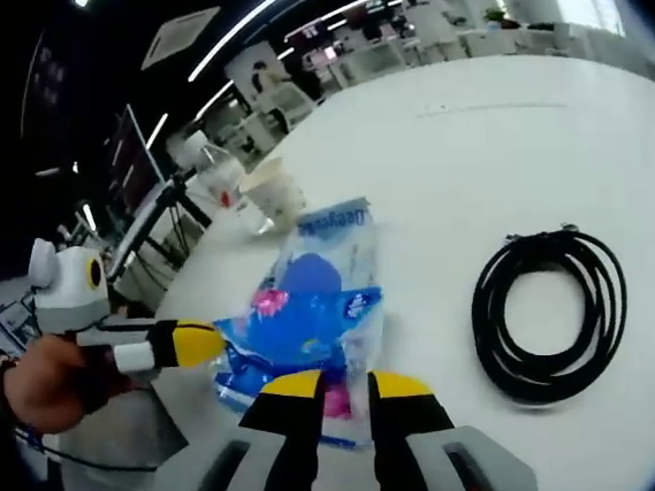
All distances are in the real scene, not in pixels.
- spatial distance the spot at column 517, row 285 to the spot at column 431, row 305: 2.6 inches
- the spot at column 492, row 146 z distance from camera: 9.2 inches
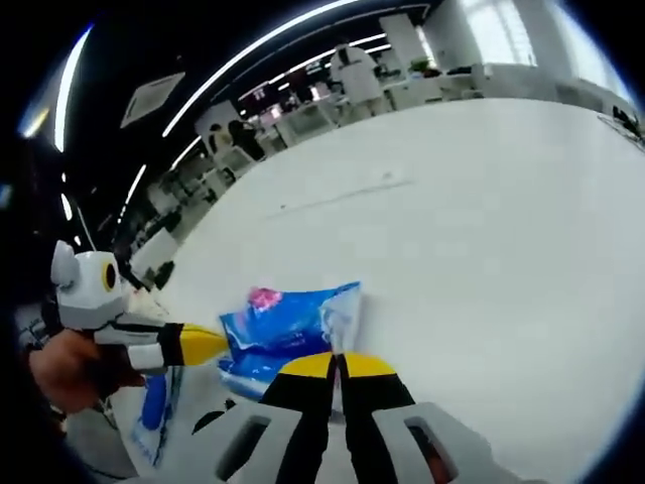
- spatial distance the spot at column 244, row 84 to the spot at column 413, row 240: 199.7 inches
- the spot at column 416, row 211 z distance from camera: 9.2 inches
